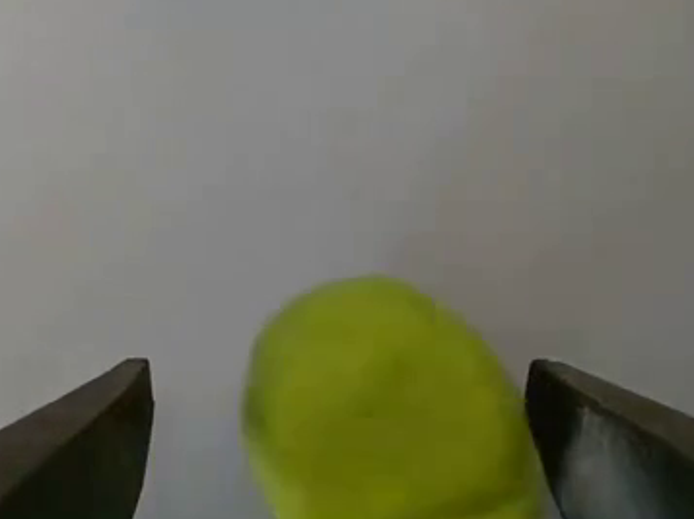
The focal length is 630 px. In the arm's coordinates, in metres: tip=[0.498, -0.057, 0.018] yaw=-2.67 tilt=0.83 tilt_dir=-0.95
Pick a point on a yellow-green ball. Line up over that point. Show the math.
Yellow-green ball: at (387, 444)
Going straight down, the gripper lands at: (343, 386)
Offset right in the image ~ 0.007 m
Offset up in the image ~ -0.013 m
Image right, in the arm's axes = (cos(yaw), sin(yaw)) = (cos(-2.67), sin(-2.67)) = (-0.891, -0.454)
Image up, in the arm's axes = (-sin(yaw), cos(yaw)) = (0.454, -0.891)
Move = offset right * image right + offset up * image up = 0.007 * (-0.891, -0.454) + (-0.013) * (0.454, -0.891) = (-0.012, 0.008) m
Goal = tip + move = (0.498, -0.057) + (-0.012, 0.008) = (0.486, -0.049) m
Distance to move = sqrt((-0.012)**2 + 0.008**2) = 0.014 m
Lined up before moving (within 0.02 m)? 0.014 < 0.02, so yes
